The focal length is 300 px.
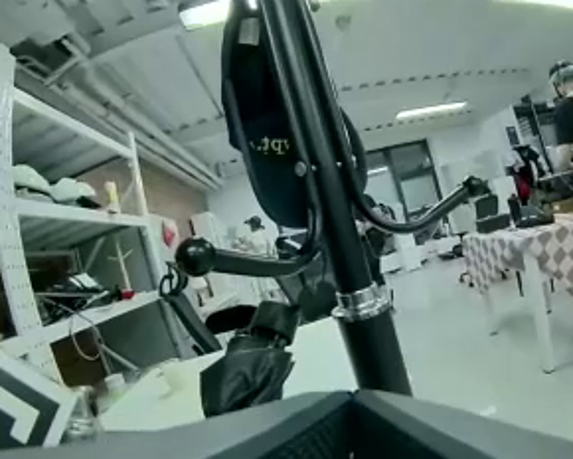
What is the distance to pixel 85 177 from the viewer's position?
1.845m

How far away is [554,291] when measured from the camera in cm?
185.6

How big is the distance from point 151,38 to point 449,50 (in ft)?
10.352

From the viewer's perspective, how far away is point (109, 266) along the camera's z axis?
5.690 feet

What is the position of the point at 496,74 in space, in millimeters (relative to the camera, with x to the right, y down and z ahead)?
(3061, -2476, 3551)

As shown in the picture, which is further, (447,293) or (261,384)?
(447,293)

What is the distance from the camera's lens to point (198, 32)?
88.50 inches

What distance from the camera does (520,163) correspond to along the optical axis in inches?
177.89

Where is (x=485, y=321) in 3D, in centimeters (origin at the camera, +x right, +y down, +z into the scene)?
(155.3, 73.5, 194.9)

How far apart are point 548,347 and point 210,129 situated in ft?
13.314

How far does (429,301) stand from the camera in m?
2.925

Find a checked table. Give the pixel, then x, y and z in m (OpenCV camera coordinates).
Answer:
(560, 258), at (1.298, 0.123, 1.045)

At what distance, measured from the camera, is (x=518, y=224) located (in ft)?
4.527

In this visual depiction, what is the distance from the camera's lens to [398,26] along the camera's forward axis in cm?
251.1

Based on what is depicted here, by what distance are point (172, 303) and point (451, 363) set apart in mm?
1684

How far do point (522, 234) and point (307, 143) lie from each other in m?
1.522

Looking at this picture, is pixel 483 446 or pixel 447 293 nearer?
pixel 483 446
